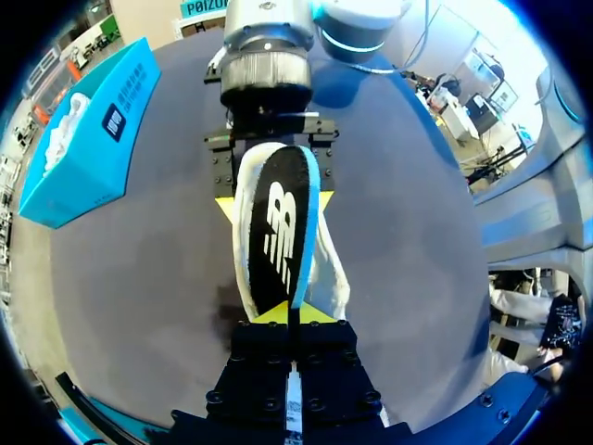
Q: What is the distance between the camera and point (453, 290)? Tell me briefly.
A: 23.7 centimeters, roughly.
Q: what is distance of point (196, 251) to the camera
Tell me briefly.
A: It's roughly 21.9 centimeters from the lens.
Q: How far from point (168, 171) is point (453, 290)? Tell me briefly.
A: Somewhere around 49.5 centimeters.
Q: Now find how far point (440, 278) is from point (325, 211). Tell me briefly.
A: 21.7 centimeters or so.
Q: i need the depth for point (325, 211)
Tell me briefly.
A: Estimated at 24.5 centimeters.
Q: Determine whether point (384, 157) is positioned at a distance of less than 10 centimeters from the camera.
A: No
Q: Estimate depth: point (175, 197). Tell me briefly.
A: Depth: 23.2 centimeters.
